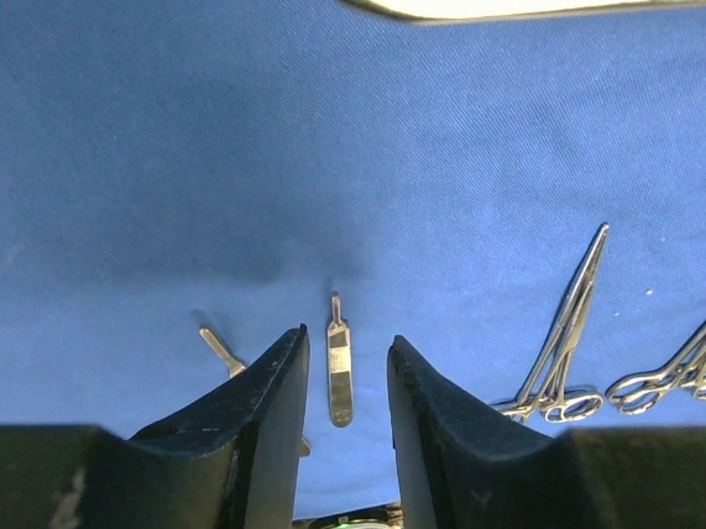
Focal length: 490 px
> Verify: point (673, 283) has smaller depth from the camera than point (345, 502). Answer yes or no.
Yes.
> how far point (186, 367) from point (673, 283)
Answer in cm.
Approx. 19.7 centimeters.
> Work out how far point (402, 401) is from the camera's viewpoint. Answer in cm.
Approx. 9.0 centimeters.
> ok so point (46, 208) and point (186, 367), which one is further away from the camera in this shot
Point (186, 367).
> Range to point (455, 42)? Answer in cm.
Approx. 11.3 centimeters.
